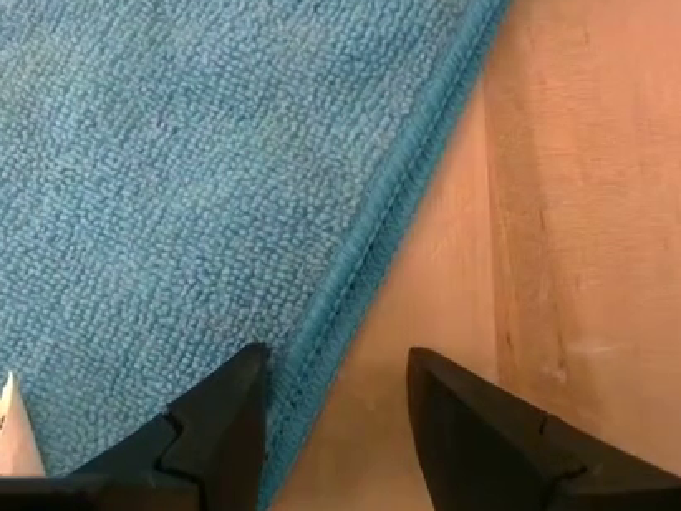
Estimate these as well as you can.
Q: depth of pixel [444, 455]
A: Around 8.7 centimetres.
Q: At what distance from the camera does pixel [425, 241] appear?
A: Around 11.3 centimetres.
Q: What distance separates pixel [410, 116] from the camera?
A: Around 11.4 centimetres.
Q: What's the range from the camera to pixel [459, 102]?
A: Around 11.5 centimetres.
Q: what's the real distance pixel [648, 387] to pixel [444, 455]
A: Around 5.1 centimetres.
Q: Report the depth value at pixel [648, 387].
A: Around 11.1 centimetres.
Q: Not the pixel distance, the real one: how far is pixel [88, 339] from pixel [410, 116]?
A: Around 8.2 centimetres.
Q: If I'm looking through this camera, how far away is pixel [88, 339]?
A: Around 10.7 centimetres.
